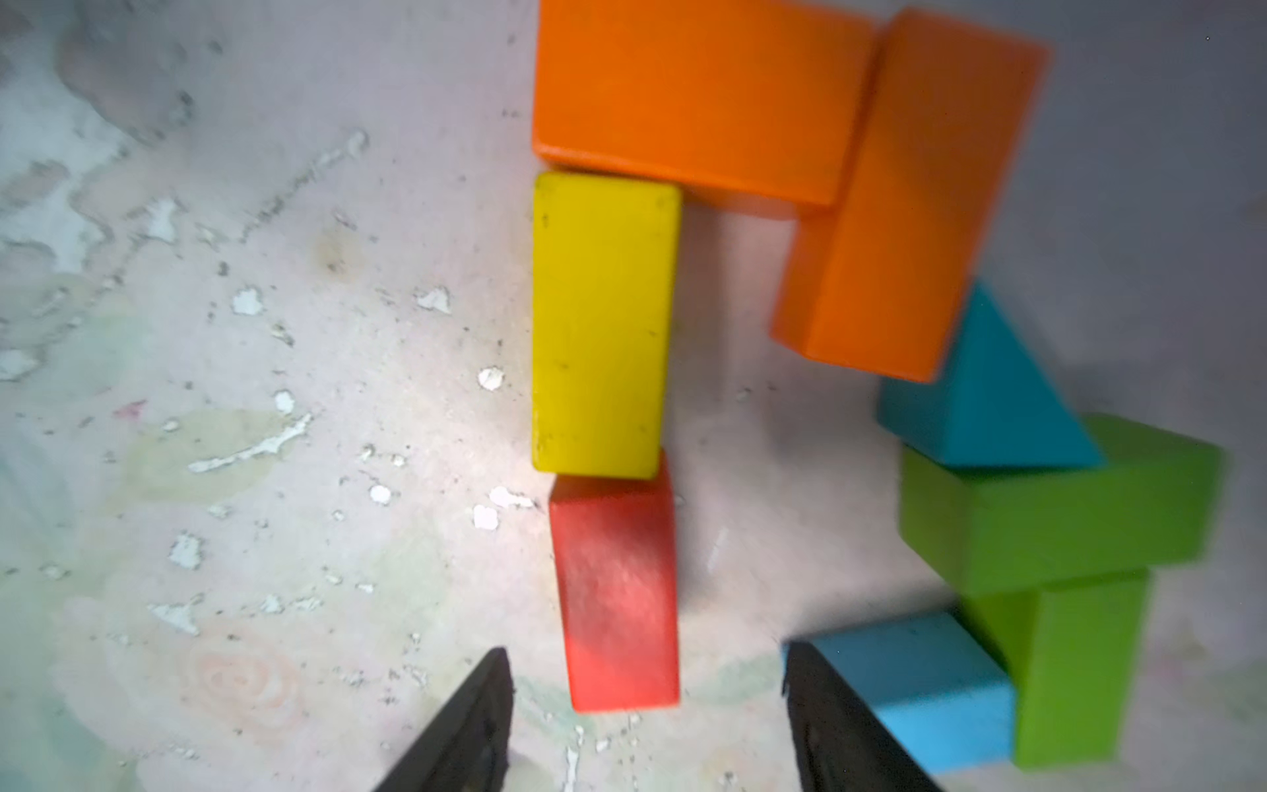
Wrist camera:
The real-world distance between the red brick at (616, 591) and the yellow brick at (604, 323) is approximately 6cm.
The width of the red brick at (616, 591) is 3cm.
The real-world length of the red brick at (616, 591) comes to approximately 6cm.
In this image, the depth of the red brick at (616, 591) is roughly 11cm.
